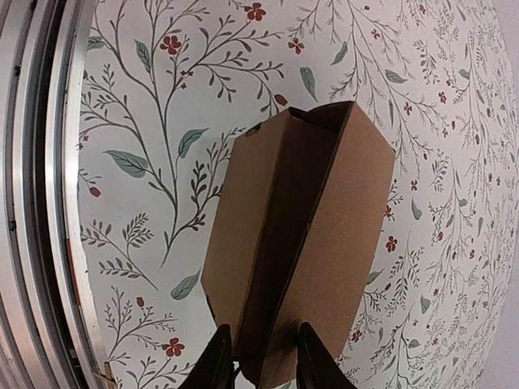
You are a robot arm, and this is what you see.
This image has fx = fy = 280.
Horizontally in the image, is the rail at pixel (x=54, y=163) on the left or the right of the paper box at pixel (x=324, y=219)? left
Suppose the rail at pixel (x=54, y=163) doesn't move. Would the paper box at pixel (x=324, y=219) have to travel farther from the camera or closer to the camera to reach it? farther
